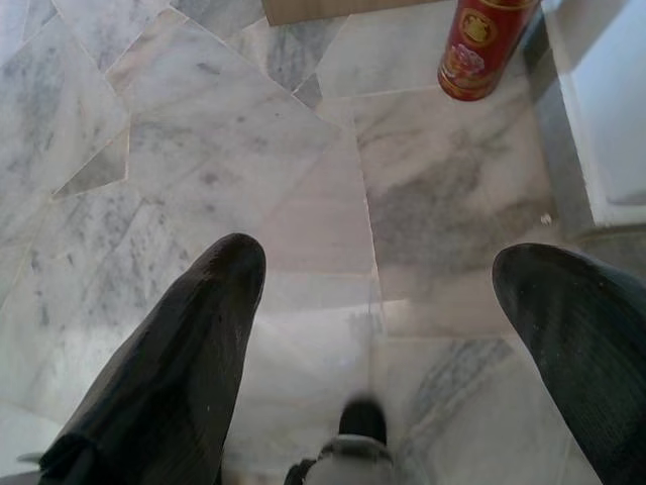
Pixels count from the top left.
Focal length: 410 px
point <170, 70> or point <135, 348> in front = point <135, 348>
point <576, 422>-to-point <160, 51> depth gap (cm) = 73.2
point <176, 177> distance to camera (cm) = 73.9
point <192, 176> depth value (cm) = 73.6
point <90, 289> depth estimate (cm) = 71.2
